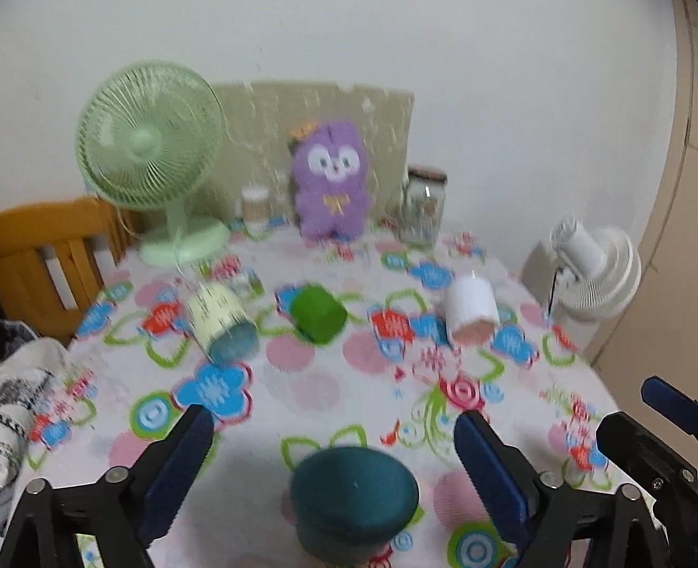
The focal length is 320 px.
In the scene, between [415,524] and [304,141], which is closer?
[415,524]

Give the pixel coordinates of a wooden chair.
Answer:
(40,262)

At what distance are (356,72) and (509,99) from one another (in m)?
0.358

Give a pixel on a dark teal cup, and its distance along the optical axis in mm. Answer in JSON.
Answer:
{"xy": [353, 501], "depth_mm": 123}

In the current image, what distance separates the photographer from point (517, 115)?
24.29 inches

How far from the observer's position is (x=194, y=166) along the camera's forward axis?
39.6 cm

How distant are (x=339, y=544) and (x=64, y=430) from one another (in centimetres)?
30.1

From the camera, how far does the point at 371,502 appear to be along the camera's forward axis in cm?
12.3

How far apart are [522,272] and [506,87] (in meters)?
0.542

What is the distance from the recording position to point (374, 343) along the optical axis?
0.367 metres

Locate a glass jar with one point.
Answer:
(426,204)

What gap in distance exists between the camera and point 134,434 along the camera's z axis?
228 mm

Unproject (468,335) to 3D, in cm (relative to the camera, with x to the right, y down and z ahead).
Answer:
(14.2, 5.8, 36.1)

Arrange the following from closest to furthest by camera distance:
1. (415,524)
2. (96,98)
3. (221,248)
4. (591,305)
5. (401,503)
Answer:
1. (401,503)
2. (415,524)
3. (96,98)
4. (221,248)
5. (591,305)

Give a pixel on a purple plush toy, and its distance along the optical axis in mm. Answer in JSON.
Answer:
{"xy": [331, 183], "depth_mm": 543}

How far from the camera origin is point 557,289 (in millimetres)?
727

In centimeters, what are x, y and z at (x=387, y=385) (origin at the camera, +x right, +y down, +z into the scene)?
(4.1, 10.3, 31.7)

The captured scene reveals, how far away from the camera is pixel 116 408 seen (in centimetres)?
24.6

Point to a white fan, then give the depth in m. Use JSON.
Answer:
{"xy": [591, 273], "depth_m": 0.668}

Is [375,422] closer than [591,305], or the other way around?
[375,422]

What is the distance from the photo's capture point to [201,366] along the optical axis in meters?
0.312

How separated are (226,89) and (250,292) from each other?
39.2 centimetres

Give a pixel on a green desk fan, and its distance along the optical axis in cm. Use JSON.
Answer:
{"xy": [155, 162], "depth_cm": 35.0}
